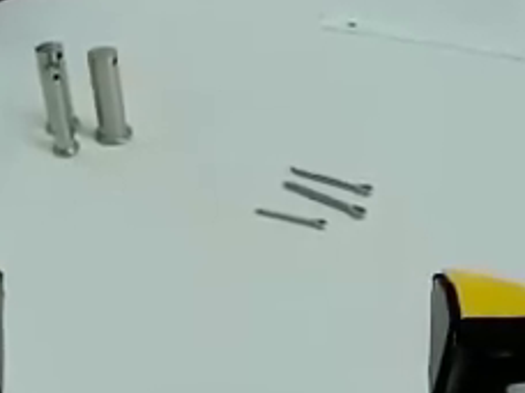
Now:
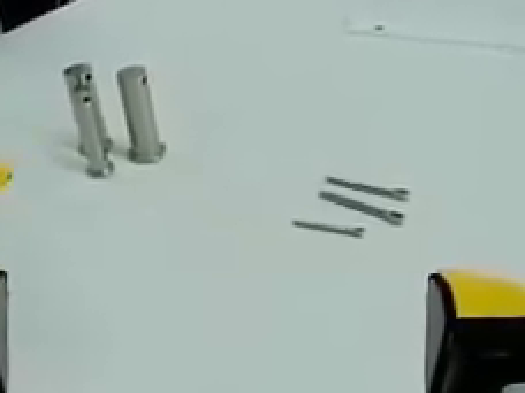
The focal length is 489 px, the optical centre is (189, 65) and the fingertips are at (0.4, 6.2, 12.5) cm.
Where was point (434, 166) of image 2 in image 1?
[400, 163]
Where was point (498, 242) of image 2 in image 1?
[462, 241]
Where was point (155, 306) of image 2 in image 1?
[118, 288]
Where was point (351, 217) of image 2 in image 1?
[314, 208]
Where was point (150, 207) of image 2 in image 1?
[118, 190]
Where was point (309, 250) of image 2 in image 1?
[274, 241]
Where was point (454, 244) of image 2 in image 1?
[417, 241]
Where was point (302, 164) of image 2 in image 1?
[269, 152]
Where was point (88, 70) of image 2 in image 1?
[59, 48]
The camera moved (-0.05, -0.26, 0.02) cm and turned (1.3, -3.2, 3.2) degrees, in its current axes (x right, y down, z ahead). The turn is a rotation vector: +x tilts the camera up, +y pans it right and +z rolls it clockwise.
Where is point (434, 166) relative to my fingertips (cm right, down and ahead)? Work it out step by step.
Match in image 1: (400, 163)
Lens distortion: too large to triangulate
Depth by eye ~ 27.9 cm
Right of the camera ~ 15.5 cm
Down from the camera ~ 6.5 cm
Offset = (right, down, depth) - fingertips = (15.5, 6.5, 27.9) - (0.4, 6.2, 12.5) = (15.1, 0.3, 15.4) cm
Would closing now pinch that exact spot? no
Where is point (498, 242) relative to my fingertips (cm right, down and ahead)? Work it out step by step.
Match in image 1: (462, 241)
Lens distortion: too large to triangulate
Depth by eye ~ 20.8 cm
Right of the camera ~ 16.3 cm
Down from the camera ~ 9.4 cm
Offset = (right, down, depth) - fingertips = (16.3, 9.4, 20.8) - (0.4, 6.2, 12.5) = (15.9, 3.2, 8.3) cm
Would closing now pinch that exact spot? no
